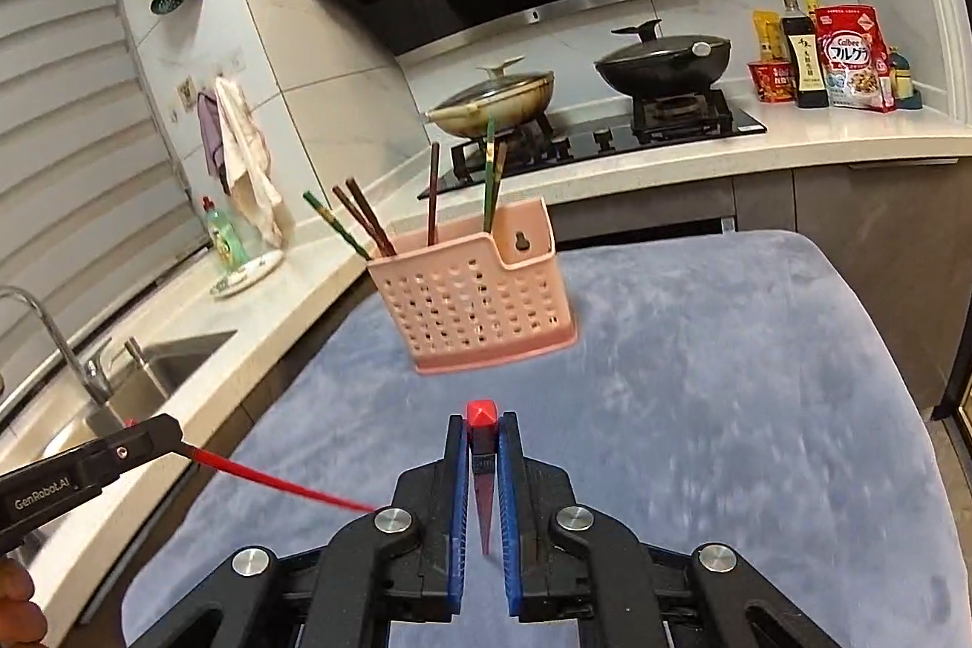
Q: To pick up the pink basket seen at x=478, y=298, how wide is it across? Measure in centimetres. No need to be exact. Answer in JSON.
A: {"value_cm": 18}
Q: If I'm looking through this camera, how far away is the green chopstick seen at x=330, y=218? Measure in centimetres. No need to be exact. Answer in JSON.
A: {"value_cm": 41}
Q: please estimate depth for the pink basket seen at x=478, y=298
Measure in centimetres. No need to be exact. Answer in JSON.
A: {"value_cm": 45}
